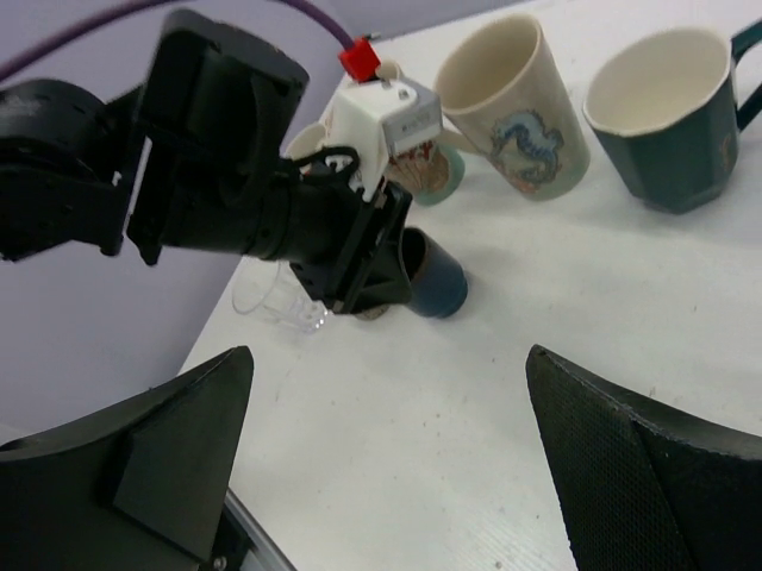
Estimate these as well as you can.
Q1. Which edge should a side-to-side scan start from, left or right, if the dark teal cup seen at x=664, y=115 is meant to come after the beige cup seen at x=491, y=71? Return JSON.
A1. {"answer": "left"}

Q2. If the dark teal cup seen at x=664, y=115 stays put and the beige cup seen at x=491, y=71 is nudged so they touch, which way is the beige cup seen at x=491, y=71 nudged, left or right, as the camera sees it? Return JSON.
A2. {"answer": "right"}

